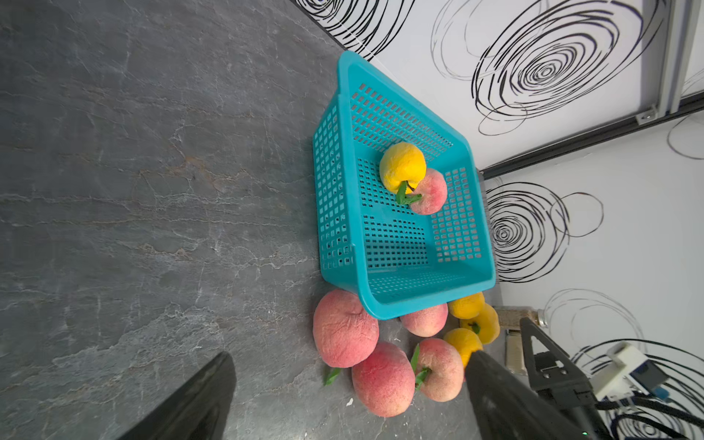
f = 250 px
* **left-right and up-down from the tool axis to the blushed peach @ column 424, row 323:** Right by 10.6 cm / down by 19.0 cm
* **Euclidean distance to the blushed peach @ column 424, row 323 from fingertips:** 28.9 cm
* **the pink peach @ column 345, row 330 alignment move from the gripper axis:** Left by 0.4 cm / down by 11.4 cm
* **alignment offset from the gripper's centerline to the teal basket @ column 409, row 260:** Right by 10.8 cm / down by 16.9 cm
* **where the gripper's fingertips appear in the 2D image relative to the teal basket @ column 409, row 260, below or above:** Below
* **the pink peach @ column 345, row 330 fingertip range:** 16.0 cm
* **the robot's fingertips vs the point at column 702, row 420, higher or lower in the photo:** Higher
